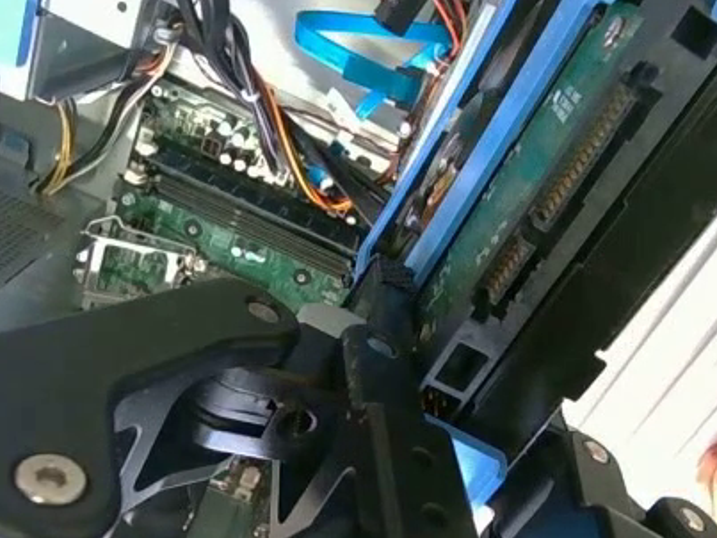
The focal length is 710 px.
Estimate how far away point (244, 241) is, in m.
0.451
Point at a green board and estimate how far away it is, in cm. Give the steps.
Pixel: (589, 72)
Edges: (420, 336), (633, 7)
Apparent size = √((633 − 420)² + (336 − 7)²) = 392 px
Actual size ≈ 6.6 cm
Depth = focal length × actual size / apparent size = 710 × 6.6 / 392 = 12.0 cm
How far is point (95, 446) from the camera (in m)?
0.075
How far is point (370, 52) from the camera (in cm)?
40.2
